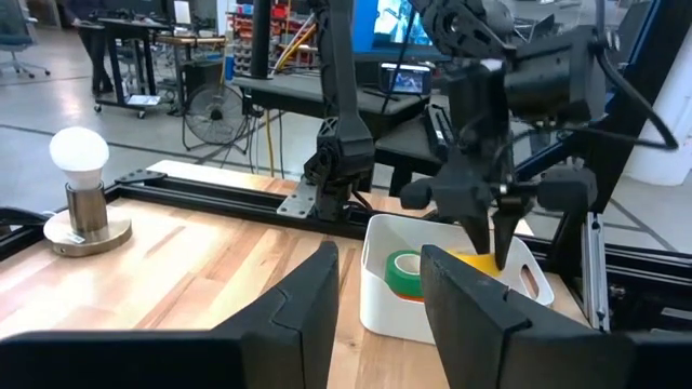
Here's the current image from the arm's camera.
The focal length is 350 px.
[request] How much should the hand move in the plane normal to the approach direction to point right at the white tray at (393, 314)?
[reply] It's 35mm right and 186mm down.
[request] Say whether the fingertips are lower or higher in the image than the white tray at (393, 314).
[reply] In the image, the fingertips appear higher than the white tray at (393, 314).
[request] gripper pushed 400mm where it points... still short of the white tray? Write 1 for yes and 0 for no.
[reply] 0
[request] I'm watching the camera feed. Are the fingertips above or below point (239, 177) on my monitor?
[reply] The fingertips appear below point (239, 177) in the photo.
